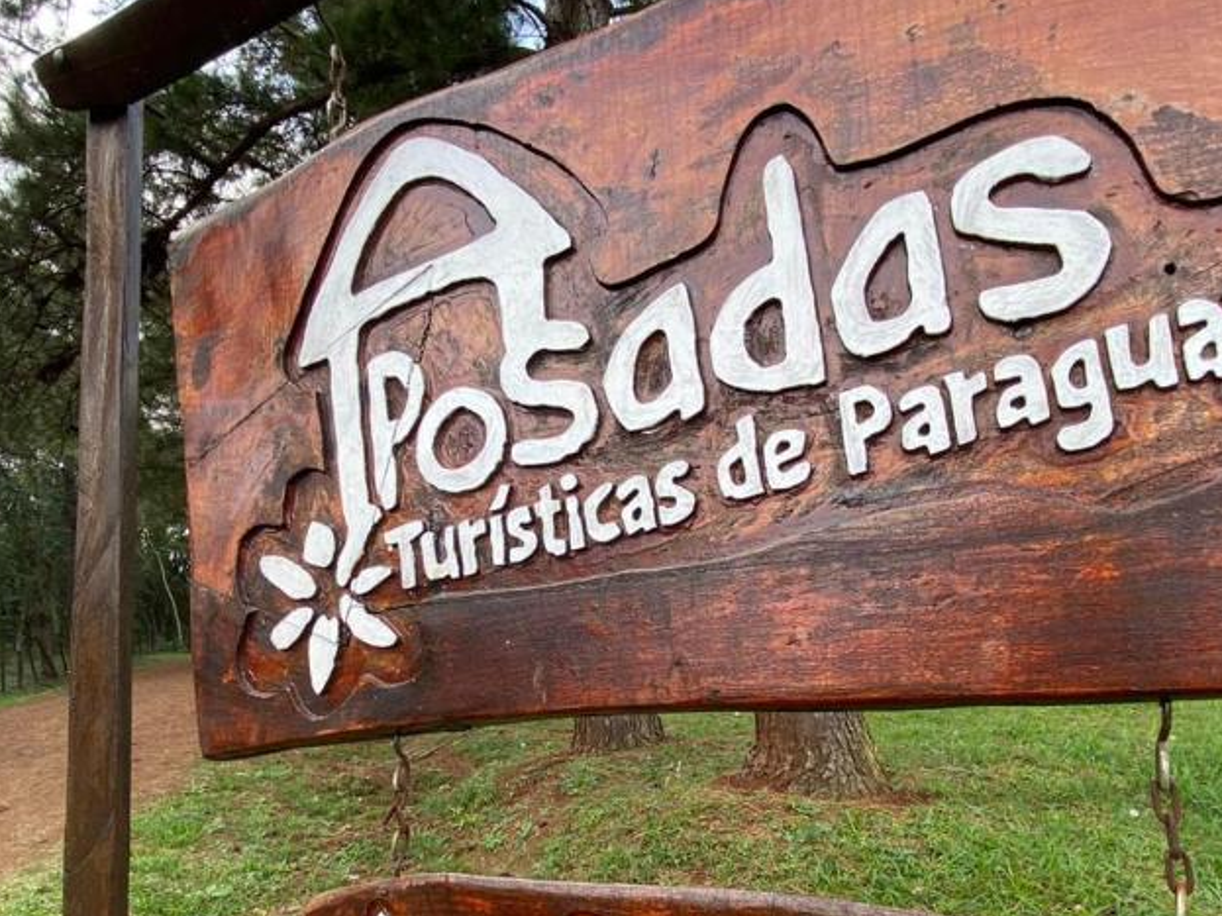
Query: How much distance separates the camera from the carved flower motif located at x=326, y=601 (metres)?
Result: 0.715 metres
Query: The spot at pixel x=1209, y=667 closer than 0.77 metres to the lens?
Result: yes
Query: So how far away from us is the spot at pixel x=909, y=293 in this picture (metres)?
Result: 0.569 metres
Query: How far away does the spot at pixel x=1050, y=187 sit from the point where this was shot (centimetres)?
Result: 55.0 centimetres
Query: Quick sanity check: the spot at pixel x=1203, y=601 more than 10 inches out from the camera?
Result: yes
